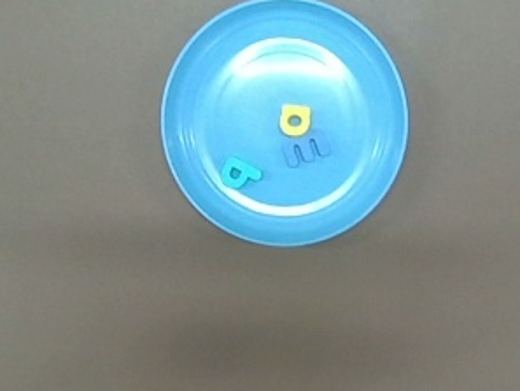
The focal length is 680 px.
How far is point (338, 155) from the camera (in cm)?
56.5
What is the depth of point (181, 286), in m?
0.599
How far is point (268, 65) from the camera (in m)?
0.551
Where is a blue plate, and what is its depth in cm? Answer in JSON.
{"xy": [251, 83], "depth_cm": 55.4}
